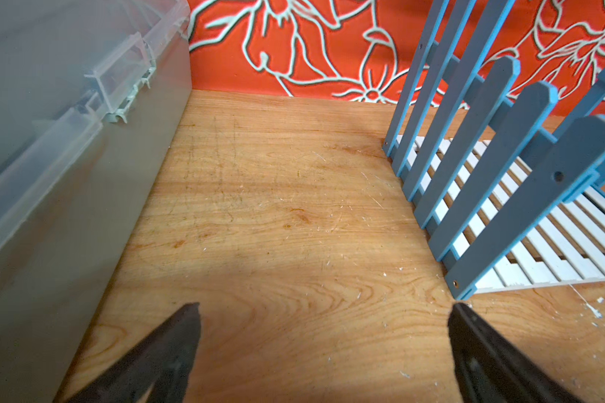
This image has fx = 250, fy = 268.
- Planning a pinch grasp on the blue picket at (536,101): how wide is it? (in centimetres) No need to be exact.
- 2 cm.
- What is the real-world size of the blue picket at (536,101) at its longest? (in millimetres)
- 159 mm.
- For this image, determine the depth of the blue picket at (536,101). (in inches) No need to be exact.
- 6 in.
